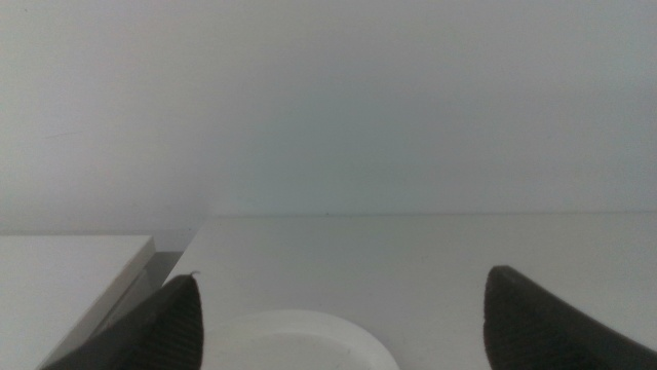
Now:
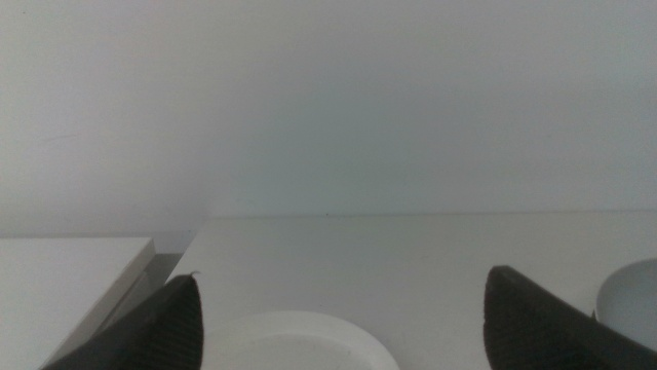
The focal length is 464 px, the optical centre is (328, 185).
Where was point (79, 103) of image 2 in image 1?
[80, 100]
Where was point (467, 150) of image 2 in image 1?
[469, 150]
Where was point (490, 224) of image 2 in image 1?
[491, 224]
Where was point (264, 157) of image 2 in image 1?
[265, 156]
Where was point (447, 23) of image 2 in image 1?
[449, 22]
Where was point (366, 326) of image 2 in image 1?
[367, 325]
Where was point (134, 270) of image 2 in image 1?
[134, 268]
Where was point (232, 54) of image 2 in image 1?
[233, 53]
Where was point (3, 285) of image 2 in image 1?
[2, 282]
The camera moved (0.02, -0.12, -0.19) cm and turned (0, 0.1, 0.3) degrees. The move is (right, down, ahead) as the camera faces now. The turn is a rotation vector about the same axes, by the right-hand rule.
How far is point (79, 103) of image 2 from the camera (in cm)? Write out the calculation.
In image 1: (80, 100)
Lens distortion: small
Corrected for the turn = (80, 100) rotated by (0, -0.1, -0.3) degrees = (79, 101)
Shift in y = 101 - 103 = -2 px, too small to triangulate
Depth by eye ≈ 61.7 cm
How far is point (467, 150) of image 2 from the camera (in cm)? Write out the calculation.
In image 1: (469, 150)
Lens distortion: small
Corrected for the turn = (469, 150) rotated by (0, -0.1, -0.3) degrees = (468, 149)
Shift in x = 468 - 467 = 1 px, too small to triangulate
Depth by eye ≈ 62.5 cm
